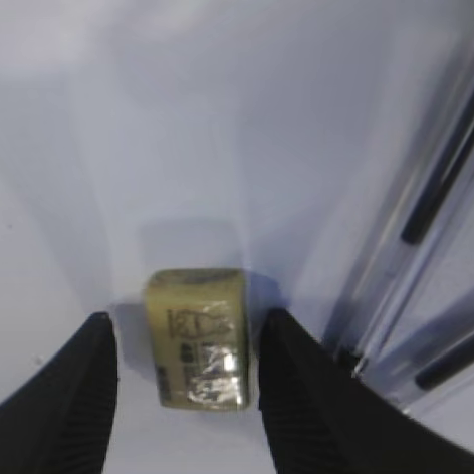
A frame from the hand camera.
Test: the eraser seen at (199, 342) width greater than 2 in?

Nope.

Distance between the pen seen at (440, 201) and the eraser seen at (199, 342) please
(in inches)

2.3

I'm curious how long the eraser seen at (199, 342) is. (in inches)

1.3

